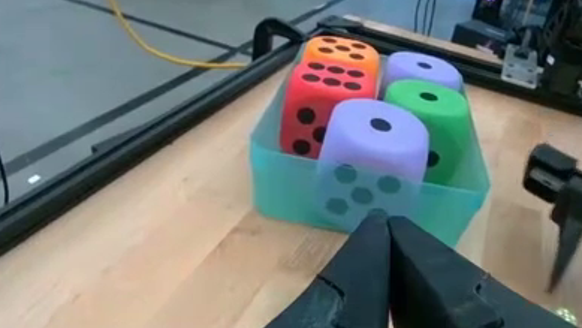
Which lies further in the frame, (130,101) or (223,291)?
(130,101)

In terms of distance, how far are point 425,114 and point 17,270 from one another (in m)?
0.31

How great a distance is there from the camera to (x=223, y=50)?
9.106 ft

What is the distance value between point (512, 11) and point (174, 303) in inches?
139.01

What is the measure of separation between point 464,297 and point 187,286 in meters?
0.28

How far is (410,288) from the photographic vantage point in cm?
8.1

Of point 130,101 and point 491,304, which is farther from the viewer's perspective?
point 130,101

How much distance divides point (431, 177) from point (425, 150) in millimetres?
72

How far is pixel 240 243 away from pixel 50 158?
160.8cm

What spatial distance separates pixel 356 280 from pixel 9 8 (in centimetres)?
336.4

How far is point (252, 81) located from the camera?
22.86 inches

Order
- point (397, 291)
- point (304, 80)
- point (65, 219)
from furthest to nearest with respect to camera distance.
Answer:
1. point (304, 80)
2. point (65, 219)
3. point (397, 291)

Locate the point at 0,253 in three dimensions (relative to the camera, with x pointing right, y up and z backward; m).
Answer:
(-0.183, -0.057, -0.328)

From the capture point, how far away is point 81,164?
393mm

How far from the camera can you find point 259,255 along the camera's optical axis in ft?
1.16

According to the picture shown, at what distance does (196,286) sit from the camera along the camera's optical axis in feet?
1.06

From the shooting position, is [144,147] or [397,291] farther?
[144,147]

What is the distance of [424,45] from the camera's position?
755 mm

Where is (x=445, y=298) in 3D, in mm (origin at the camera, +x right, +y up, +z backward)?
(22, -19, -66)

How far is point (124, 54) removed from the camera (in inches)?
101.08

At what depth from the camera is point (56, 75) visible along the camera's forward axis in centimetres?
228.2

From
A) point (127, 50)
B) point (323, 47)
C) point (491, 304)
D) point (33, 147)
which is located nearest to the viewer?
point (491, 304)

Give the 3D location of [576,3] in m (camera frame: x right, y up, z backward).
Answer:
(0.379, 0.212, -0.597)
